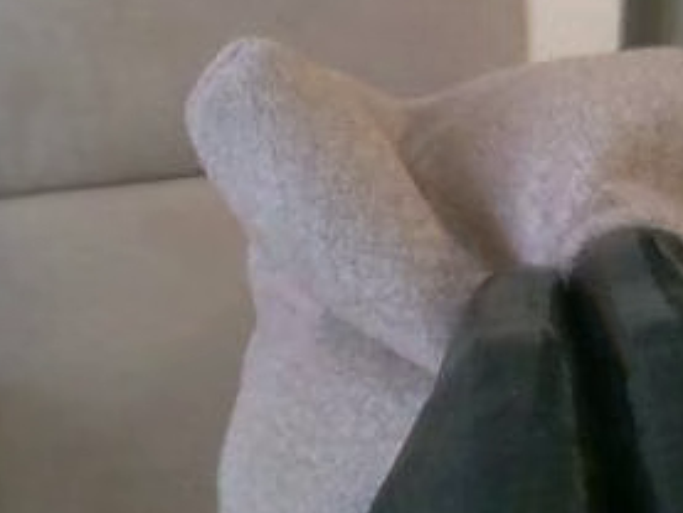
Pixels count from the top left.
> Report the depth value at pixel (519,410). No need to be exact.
around 66 millimetres
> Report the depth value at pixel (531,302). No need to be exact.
around 84 millimetres
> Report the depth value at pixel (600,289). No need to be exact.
around 84 millimetres
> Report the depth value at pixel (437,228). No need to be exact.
around 101 millimetres
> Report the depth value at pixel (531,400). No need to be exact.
around 67 millimetres
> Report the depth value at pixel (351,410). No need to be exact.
around 104 millimetres
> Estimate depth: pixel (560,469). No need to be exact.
around 63 millimetres
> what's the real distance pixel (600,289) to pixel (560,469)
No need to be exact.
around 25 millimetres
